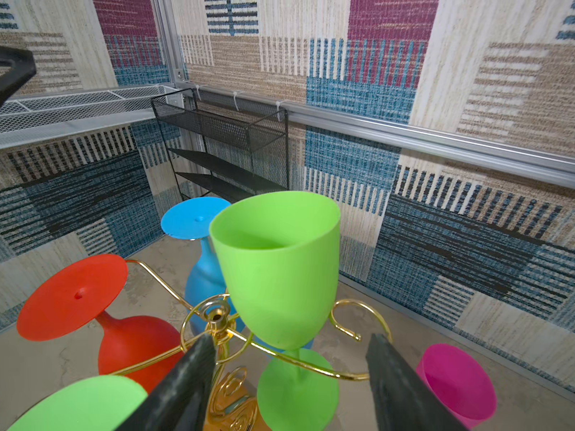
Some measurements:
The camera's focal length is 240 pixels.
Quick one: depth of pixel (416, 217)? Use a full sentence. By my estimate, pixel (416, 217) is 50.1 centimetres from the camera.
What's the straight distance from pixel (199, 287) over to pixel (416, 217)? Use a full sentence. The direct distance between pixel (199, 287) and pixel (416, 217) works out to 43.4 centimetres.
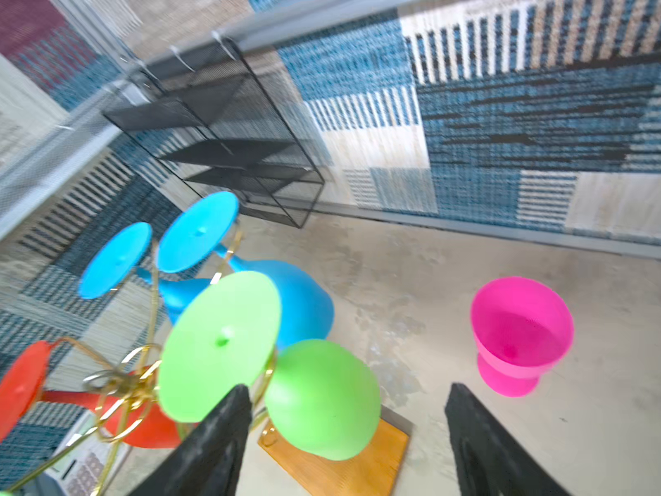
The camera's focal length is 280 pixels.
Quick one: depth of pixel (564, 116)? Use a full sentence. By my estimate, pixel (564, 116) is 32.0 centimetres from the camera.
What's the straight distance from pixel (96, 223) over to pixel (29, 82)? Use a full sentence. The direct distance between pixel (96, 223) and pixel (29, 82) works out to 26.8 centimetres.
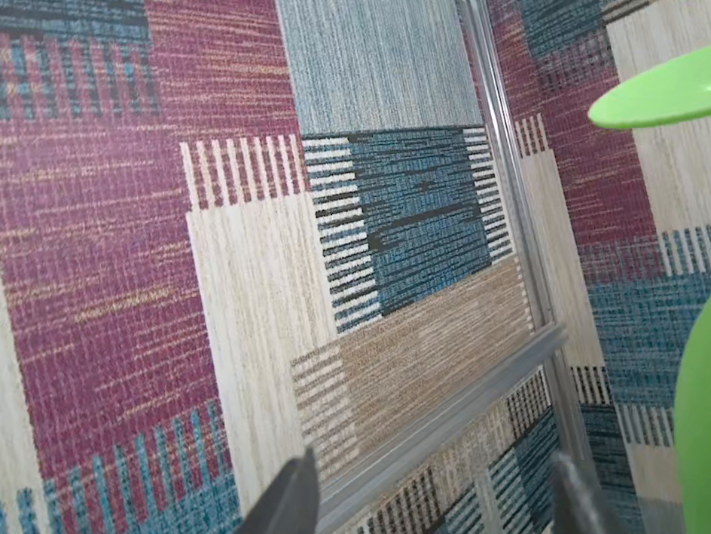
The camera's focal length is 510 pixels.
Quick one: depth of pixel (58, 321)? Use a full sentence. By my estimate, pixel (58, 321) is 42.2 centimetres from the camera.
What's the straight distance from pixel (603, 33) over to pixel (147, 52)? Use a full sentence. The direct distance between pixel (603, 33) and pixel (147, 52) works out to 61.1 centimetres.
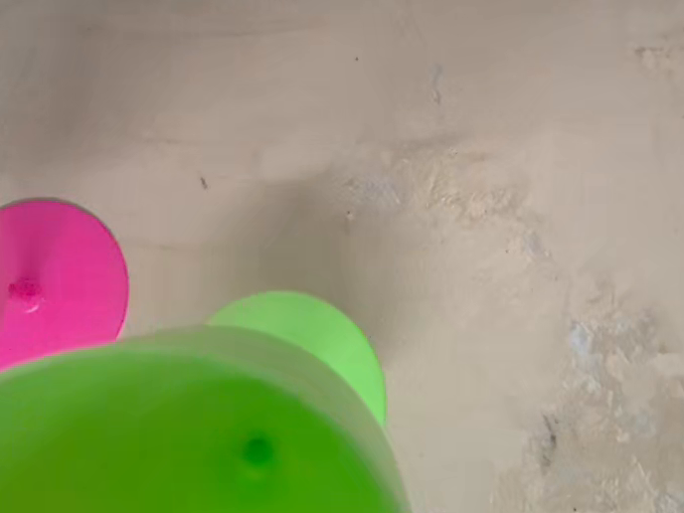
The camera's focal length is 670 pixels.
Quick one: depth of pixel (559, 359)? Use a full sentence. By my estimate, pixel (559, 359) is 29.3 centimetres from the camera.
What's the straight distance from pixel (595, 337) over to pixel (620, 201)? Use a full sentence. The direct distance between pixel (595, 337) and pixel (620, 201) works out to 6.0 centimetres.
